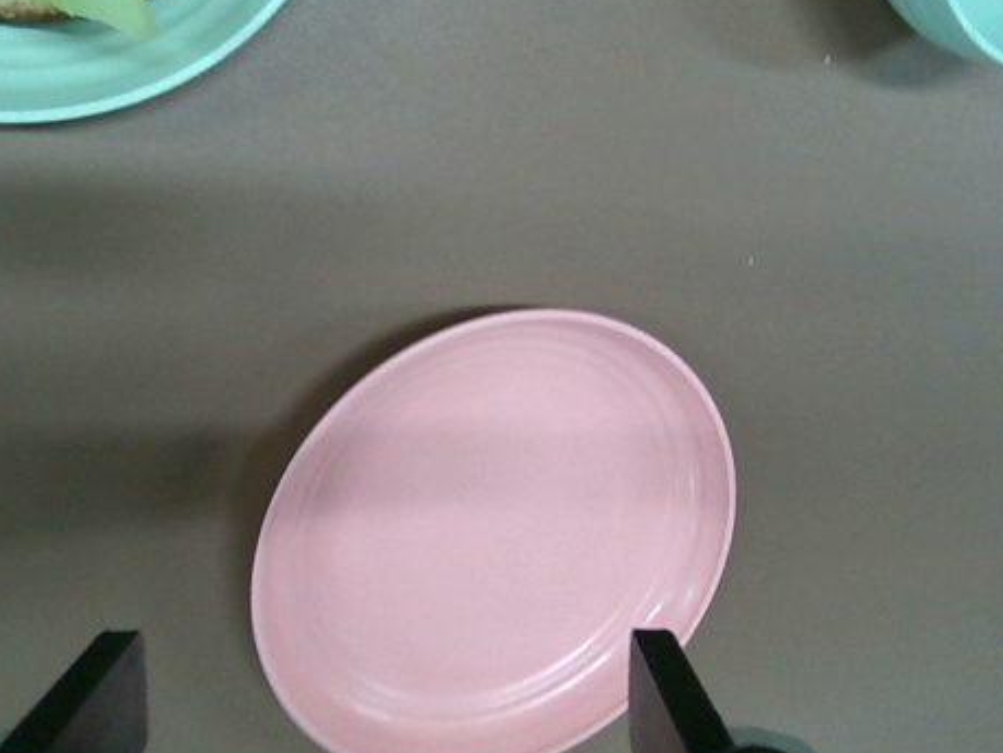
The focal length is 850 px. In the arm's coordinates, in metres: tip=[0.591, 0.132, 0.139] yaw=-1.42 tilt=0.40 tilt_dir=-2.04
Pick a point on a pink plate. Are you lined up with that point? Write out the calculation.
Pink plate: pixel (511, 502)
Where the gripper would land: (275, 389)
Gap right in the picture: about 0.088 m
Gap up in the picture: about -0.060 m
Picture right, in the arm's axes = (cos(yaw), sin(yaw)) = (cos(-1.42), sin(-1.42)) = (0.150, -0.989)
Picture up, in the arm's axes = (-sin(yaw), cos(yaw)) = (0.989, 0.150)
Move = gap right * picture right + gap up * picture up = 0.088 * (0.150, -0.989) + (-0.060) * (0.989, 0.150) = (-0.046, -0.096) m
New position = tip + move = (0.591, 0.132) + (-0.046, -0.096) = (0.545, 0.036) m
Length of the move = sqrt((-0.046)^2 + (-0.096)^2) = 0.106 m
Lined up (within 0.02 m)? 0.106 >= 0.02, so no
